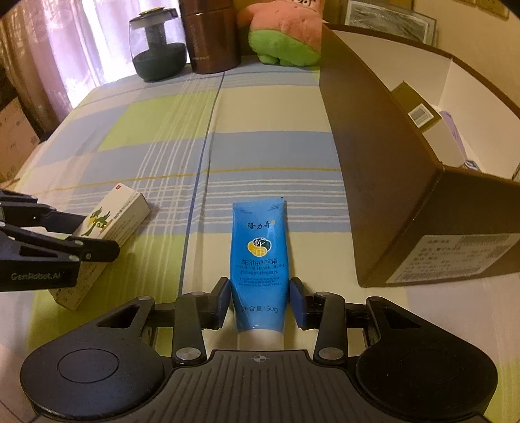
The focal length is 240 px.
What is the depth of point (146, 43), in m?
0.37
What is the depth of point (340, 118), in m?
0.23
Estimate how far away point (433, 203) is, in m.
0.08
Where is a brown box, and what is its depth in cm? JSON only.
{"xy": [426, 221], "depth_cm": 9.4}
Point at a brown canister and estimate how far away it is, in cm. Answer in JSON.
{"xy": [210, 21], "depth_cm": 33.3}
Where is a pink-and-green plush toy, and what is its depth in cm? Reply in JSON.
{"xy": [284, 28], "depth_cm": 33.1}
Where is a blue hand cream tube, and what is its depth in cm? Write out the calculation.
Pixel: (259, 266)
Endpoints: (230, 275), (288, 273)
Size in pixels = sqrt((288 - 230)^2 + (275 - 273)^2) = 58 px
True size: about 3.5 cm
Depth = focal length * true size / size in pixels = 240 * 3.5 / 58 = 14.5 cm
